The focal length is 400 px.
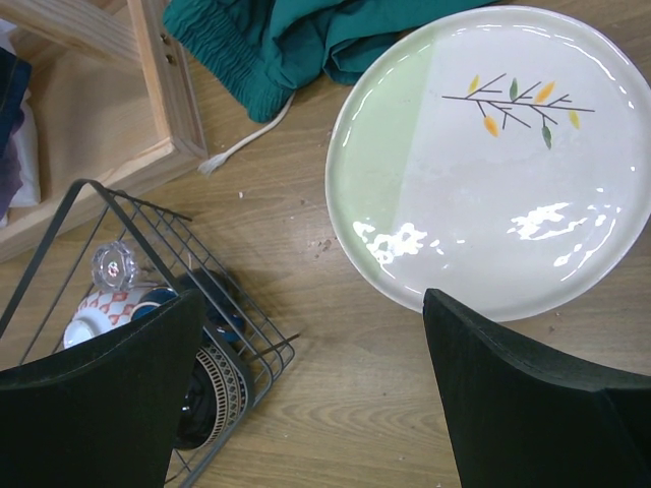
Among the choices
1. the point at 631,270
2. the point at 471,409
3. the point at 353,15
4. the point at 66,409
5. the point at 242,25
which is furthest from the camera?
the point at 242,25

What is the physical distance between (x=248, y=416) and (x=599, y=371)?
0.40m

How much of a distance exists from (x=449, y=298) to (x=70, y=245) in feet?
1.81

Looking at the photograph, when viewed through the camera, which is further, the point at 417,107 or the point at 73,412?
the point at 417,107

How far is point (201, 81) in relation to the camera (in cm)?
42.8

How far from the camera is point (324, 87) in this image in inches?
14.54

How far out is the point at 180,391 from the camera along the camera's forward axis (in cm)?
12.5

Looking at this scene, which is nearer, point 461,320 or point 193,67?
point 461,320

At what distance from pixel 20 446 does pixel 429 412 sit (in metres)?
0.32

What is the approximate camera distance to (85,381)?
78 millimetres

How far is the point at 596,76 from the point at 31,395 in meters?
0.30

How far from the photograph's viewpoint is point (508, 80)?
0.26 meters

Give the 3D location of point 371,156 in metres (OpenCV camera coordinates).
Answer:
(0.033, -0.068, 0.301)

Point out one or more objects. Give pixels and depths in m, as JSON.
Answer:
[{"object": "green cloth", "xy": [305, 41], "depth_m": 0.334}, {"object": "cream plate", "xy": [498, 151], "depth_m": 0.263}, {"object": "table", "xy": [355, 408], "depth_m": 0.362}]

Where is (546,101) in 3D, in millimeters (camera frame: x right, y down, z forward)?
(138, -92, 250)

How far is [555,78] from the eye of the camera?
0.814 ft

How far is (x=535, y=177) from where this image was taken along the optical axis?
25.3 centimetres

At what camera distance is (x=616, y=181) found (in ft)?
0.76
